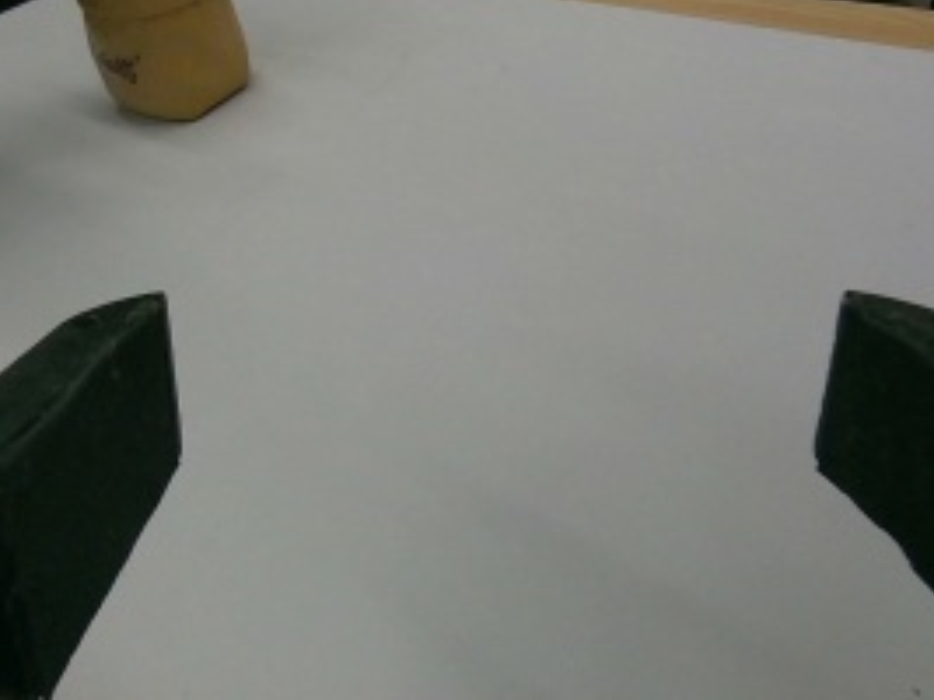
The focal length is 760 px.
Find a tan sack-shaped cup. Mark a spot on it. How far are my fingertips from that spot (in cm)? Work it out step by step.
Where the fingertips would meet: at (488, 338), depth ≈ 11.2 cm
Tan sack-shaped cup: at (166, 33), depth ≈ 36.9 cm
Forward = object depth − fingertip depth = 36.9 − 11.2 = 25.7 cm
Right of the fingertips ≈ -13.6 cm
Down from the fingertips ≈ -13.0 cm
Total distance = √(forward² + right² + down²) = √(25.7² + (-13.6)² + (-13.0)²) = 31.9 cm
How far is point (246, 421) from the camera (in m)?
0.24
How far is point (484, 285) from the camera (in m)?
0.27
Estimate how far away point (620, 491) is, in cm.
20.4
